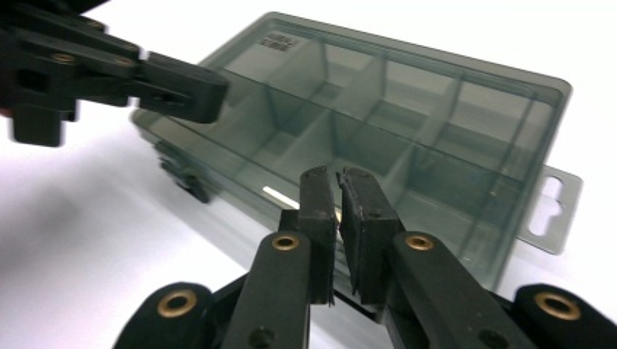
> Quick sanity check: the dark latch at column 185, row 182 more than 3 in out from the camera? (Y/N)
Y
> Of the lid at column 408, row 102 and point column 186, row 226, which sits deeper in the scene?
The lid at column 408, row 102
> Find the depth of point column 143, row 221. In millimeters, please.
194 mm
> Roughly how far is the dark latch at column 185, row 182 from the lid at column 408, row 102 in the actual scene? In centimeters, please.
15.7 cm
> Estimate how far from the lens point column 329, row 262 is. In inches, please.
2.9 in
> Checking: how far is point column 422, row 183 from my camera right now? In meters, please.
0.169 m
